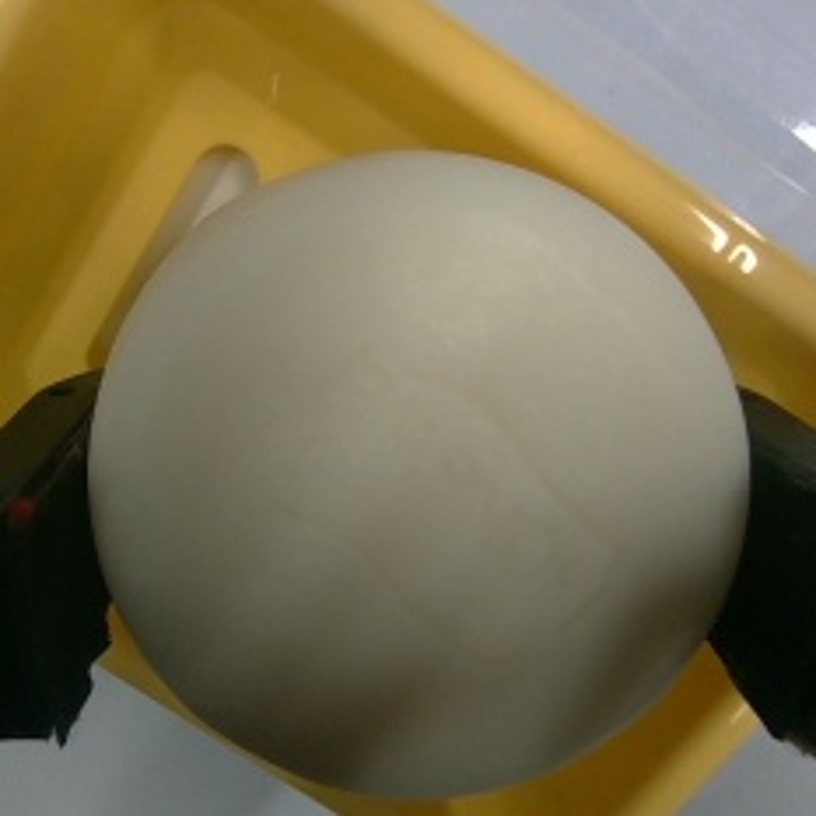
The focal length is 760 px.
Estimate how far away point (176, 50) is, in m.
0.12
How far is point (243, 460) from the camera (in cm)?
7.0
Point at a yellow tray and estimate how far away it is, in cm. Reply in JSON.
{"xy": [117, 71], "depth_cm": 11.1}
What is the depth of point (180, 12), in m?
0.11
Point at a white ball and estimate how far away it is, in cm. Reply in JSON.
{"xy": [422, 460], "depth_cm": 6.8}
